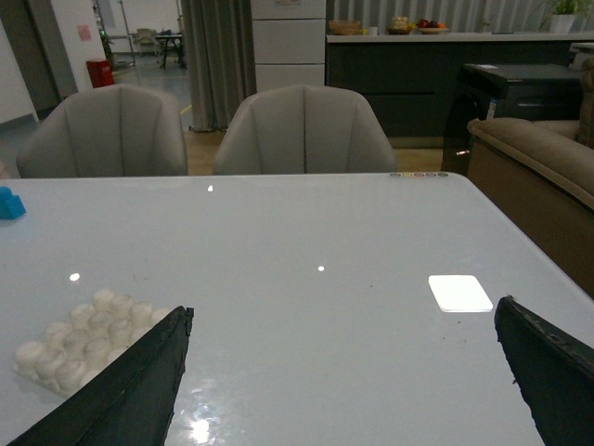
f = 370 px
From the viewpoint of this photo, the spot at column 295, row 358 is 421 mm away.
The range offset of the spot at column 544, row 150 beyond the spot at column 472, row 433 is 773 mm.
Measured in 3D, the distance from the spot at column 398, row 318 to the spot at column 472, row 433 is 157 mm.
